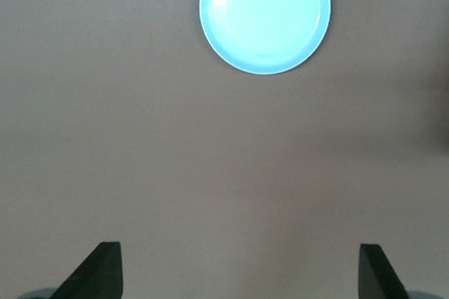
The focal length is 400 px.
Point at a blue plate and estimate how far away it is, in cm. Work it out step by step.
Location: (265, 1)
Opposite edges: (200, 7), (329, 7)
Size in pixels = 329 − 200 = 129 px
True size ≈ 18.5 cm
Depth = focal length × true size / size in pixels = 400 × 18.5 / 129 = 57.4 cm
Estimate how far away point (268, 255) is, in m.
0.672
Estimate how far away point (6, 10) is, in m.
0.601
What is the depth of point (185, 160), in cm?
64.1
